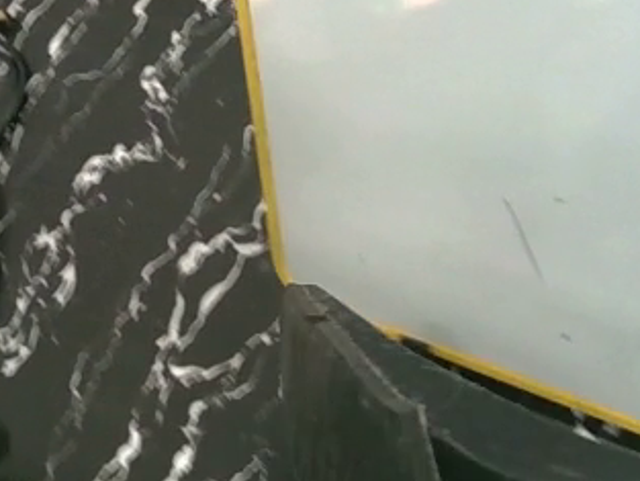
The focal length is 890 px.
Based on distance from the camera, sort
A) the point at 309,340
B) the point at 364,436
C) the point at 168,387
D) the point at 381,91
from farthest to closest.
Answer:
1. the point at 168,387
2. the point at 381,91
3. the point at 309,340
4. the point at 364,436

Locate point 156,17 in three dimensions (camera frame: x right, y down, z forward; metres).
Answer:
(-0.110, -0.150, 0.581)

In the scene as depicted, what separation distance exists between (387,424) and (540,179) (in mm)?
239

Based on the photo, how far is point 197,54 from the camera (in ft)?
1.815

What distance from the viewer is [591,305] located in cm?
34.1

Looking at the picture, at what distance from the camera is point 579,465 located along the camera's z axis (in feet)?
0.248

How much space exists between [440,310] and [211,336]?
0.457 feet

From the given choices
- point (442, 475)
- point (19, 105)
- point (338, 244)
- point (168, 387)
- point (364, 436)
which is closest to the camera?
point (442, 475)

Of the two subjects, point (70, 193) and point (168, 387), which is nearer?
point (168, 387)

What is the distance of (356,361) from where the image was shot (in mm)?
111

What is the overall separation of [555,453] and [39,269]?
495 millimetres

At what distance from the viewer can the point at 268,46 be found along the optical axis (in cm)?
36.0

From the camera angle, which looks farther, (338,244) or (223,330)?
(223,330)

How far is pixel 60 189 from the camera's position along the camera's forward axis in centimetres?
55.7

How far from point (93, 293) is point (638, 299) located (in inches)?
11.90

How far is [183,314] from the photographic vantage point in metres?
0.484

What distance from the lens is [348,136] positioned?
1.188 ft

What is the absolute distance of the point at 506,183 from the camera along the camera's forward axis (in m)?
0.333

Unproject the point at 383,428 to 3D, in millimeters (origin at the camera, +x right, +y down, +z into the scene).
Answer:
(6, 20, 100)

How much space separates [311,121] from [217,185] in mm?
150

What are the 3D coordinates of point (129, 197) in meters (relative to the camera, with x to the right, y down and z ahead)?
(-0.116, -0.026, 0.531)

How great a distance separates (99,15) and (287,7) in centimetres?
30.5

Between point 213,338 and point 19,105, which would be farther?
point 19,105
